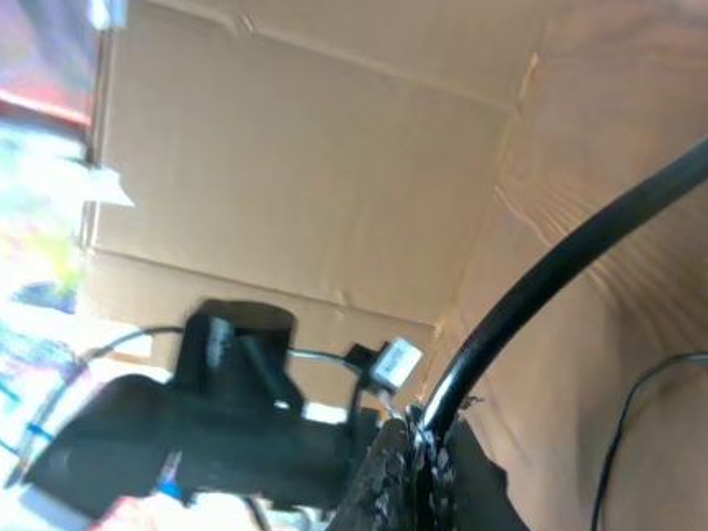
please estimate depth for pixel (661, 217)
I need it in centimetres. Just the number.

38.0

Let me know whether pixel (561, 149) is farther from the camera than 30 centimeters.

yes

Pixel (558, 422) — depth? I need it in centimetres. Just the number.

45.7

